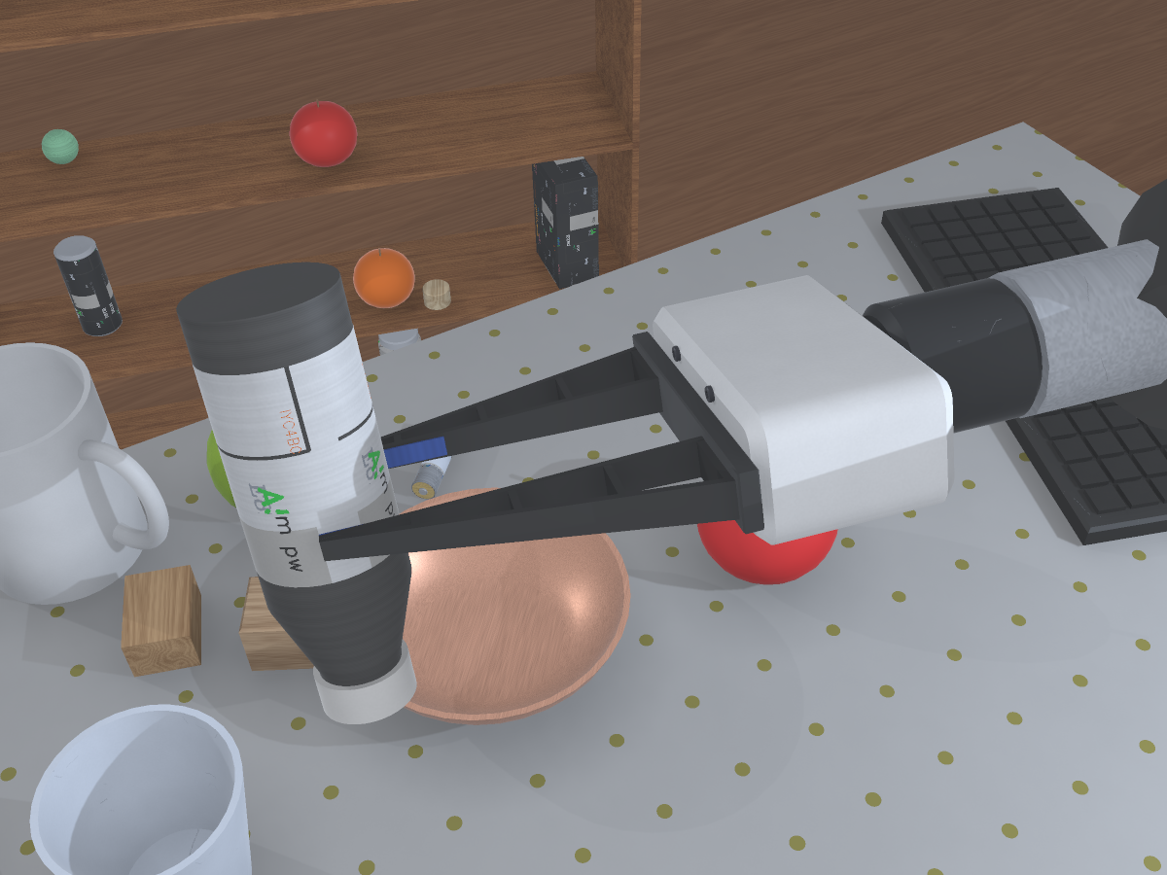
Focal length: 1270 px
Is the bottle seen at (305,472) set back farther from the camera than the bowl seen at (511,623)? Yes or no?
no
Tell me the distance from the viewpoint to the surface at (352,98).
roughly 2629 millimeters
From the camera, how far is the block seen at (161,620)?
roughly 623 millimeters
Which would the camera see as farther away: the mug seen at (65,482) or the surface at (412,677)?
the mug seen at (65,482)
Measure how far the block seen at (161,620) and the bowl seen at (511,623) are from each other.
roughly 171 millimeters
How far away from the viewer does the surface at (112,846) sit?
roughly 539 millimeters
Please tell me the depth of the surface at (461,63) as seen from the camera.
roughly 2725 millimeters
